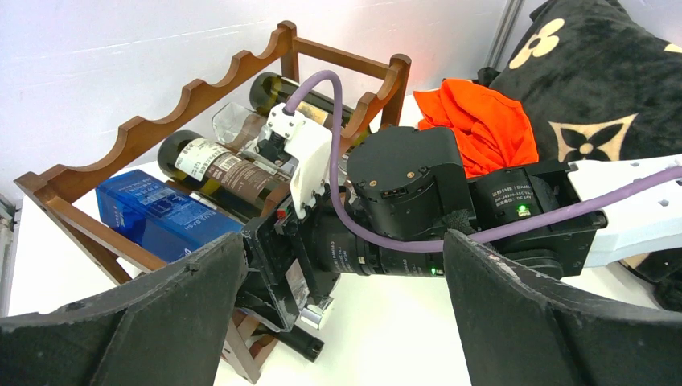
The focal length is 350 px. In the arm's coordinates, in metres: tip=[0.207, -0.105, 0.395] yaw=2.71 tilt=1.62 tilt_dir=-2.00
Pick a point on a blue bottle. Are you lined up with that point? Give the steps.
Blue bottle: pixel (149, 212)
Where the gripper would land if lowered vertically: below the picture
Offset right in the picture ≈ -0.208 m
Offset up in the picture ≈ 0.155 m
Picture right, in the arm's axes = (cos(yaw), sin(yaw)) = (cos(2.71), sin(2.71)) = (-0.908, 0.418)
Picture up, in the arm's axes = (-sin(yaw), cos(yaw)) = (-0.418, -0.908)
Move = offset right · picture right + offset up · picture up = -0.208 · (-0.908, 0.418) + 0.155 · (-0.418, -0.908) = (0.124, -0.228) m
New position = tip + move = (0.207, -0.105) + (0.124, -0.228) = (0.331, -0.333) m
Length of the move = √(0.124² + (-0.228)²) = 0.260 m
Lined up (within 0.02 m)? 0.260 ≥ 0.02, so no
